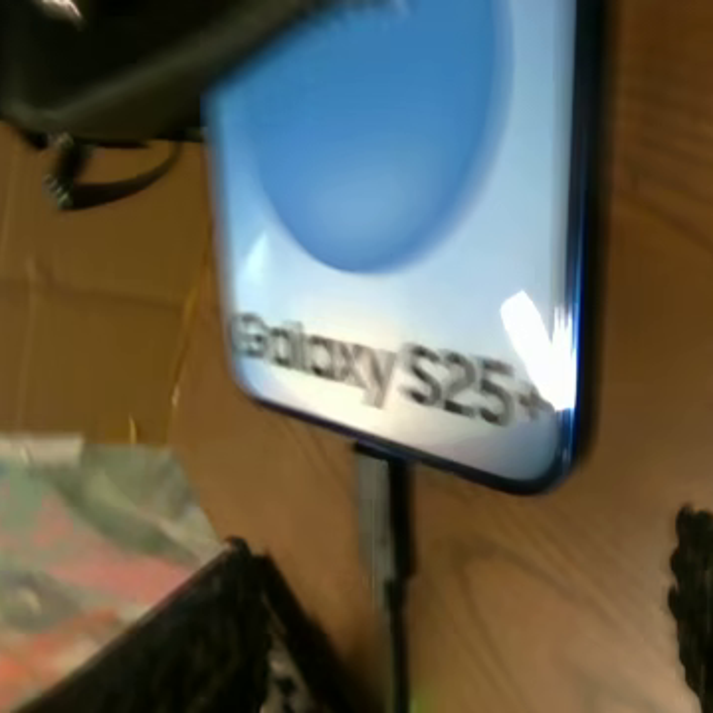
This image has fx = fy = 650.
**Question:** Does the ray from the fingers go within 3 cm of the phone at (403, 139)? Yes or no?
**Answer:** no

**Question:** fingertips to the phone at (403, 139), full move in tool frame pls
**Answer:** 0.6 cm left / 6.2 cm up / 1.7 cm forward

